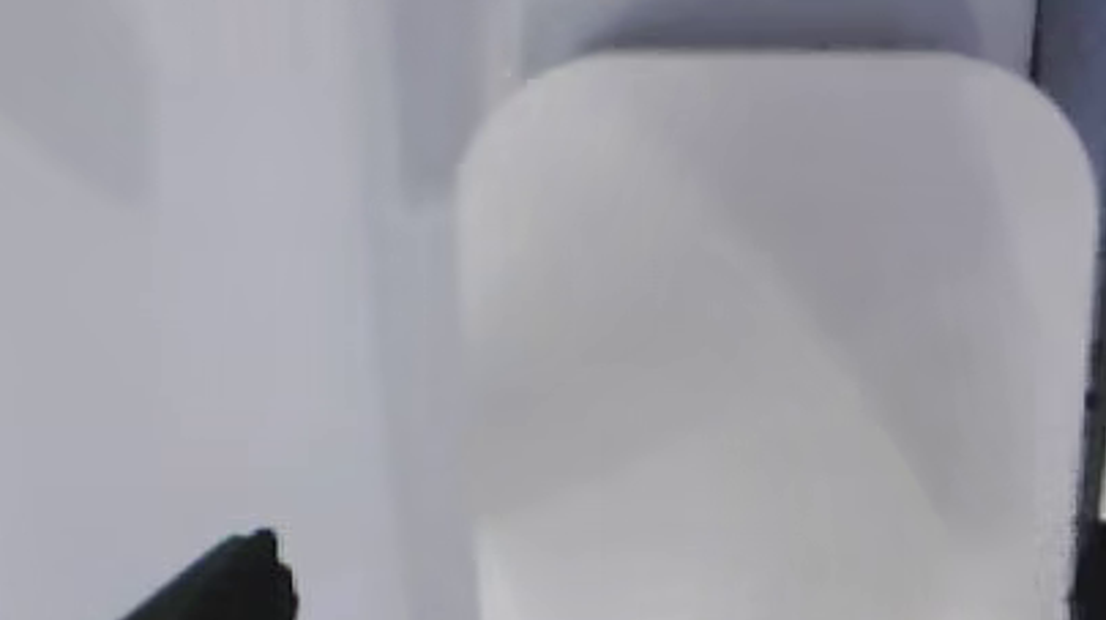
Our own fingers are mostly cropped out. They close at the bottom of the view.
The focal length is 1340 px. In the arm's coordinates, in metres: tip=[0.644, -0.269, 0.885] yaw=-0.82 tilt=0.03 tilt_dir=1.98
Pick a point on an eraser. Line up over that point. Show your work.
Eraser: pixel (768, 547)
Spot straight below the gripper: (682, 427)
Gap right in the image ≈ 0.010 m
Gap up in the image ≈ -0.017 m
Image right, in the arm's axes = (cos(yaw), sin(yaw)) = (cos(-0.82), sin(-0.82)) = (0.682, -0.731)
Image up, in the arm's axes = (-sin(yaw), cos(yaw)) = (0.731, 0.682)
Move = gap right × image right + gap up × image up = 0.010 × (0.682, -0.731) + (-0.017) × (0.731, 0.682) = (-0.006, -0.019) m
Goal = tip + move = (0.644, -0.269) + (-0.006, -0.019) = (0.638, -0.288) m
Distance to move = √((-0.006)² + (-0.019)²) = 0.01992 m
Lined up before moving (within 0.02 m)? 0.01992 < 0.02, so yes
